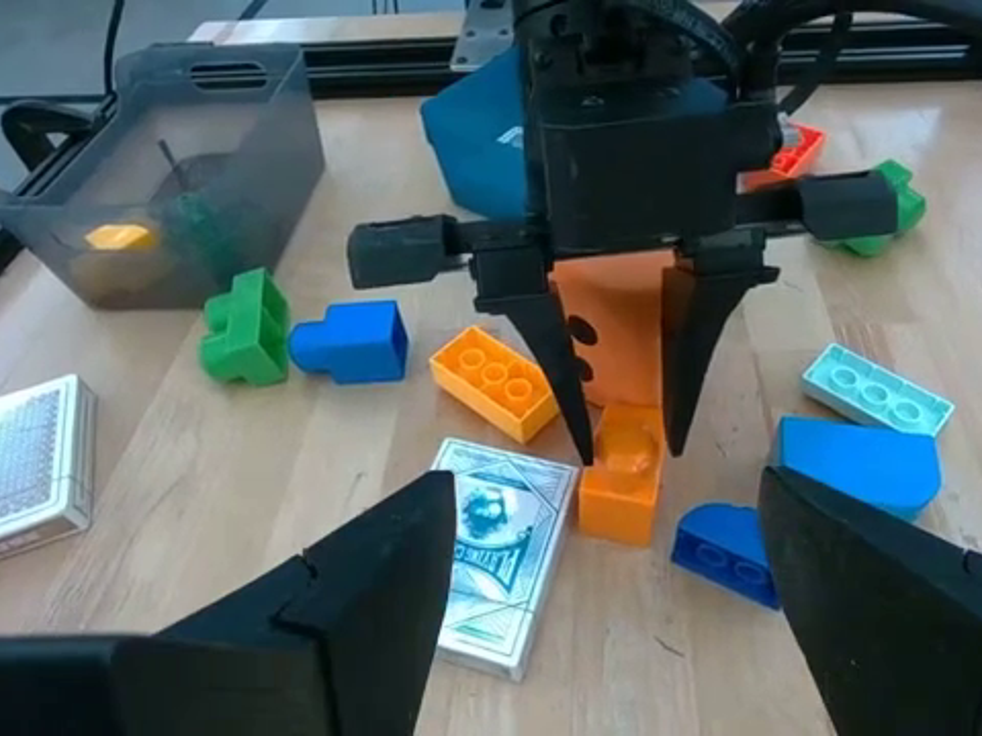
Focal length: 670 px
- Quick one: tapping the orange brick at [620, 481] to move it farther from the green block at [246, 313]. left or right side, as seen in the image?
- left
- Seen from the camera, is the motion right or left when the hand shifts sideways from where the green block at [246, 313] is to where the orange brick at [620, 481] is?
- right
